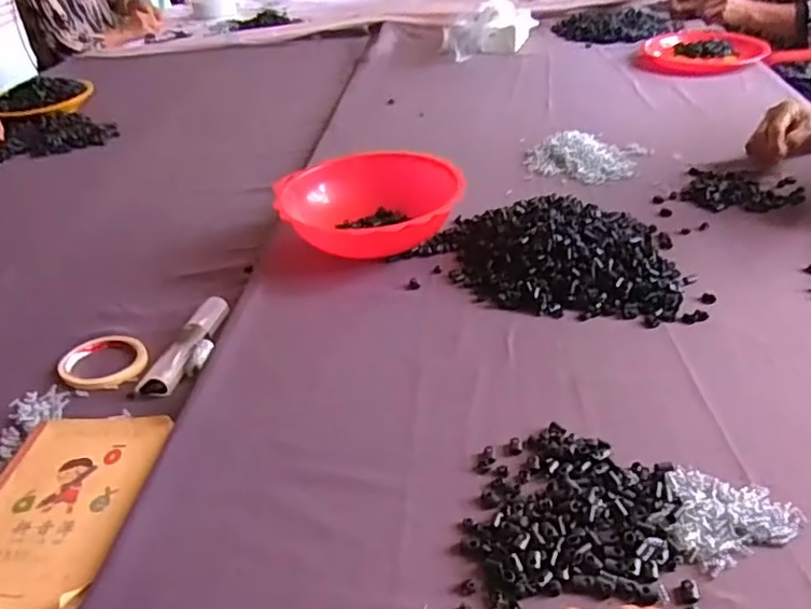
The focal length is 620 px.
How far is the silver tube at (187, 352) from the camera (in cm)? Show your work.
Edges: (225, 300), (147, 397)
Real size ≈ 14.4 cm
Apparent size = sqrt((225 - 147)^2 + (397 - 300)^2) = 124 px
Distance from the camera = focal length * real size / apparent size = 620 * 14.4 / 124 = 72.0 cm
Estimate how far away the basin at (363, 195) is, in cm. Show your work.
Edges: (273, 206), (466, 182)
Real size ≈ 26.8 cm
Apparent size = sqrt((466 - 273)^2 + (206 - 182)^2) = 194 px
Distance from the camera = focal length * real size / apparent size = 620 * 26.8 / 194 = 85.6 cm
